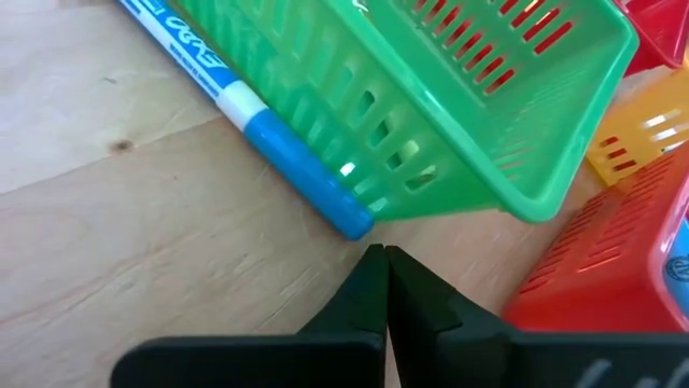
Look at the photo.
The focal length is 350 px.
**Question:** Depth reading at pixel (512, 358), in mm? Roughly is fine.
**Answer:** 36 millimeters

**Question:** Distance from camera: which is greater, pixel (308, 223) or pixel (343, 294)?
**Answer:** pixel (308, 223)

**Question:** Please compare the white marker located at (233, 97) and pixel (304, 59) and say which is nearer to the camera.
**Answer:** pixel (304, 59)

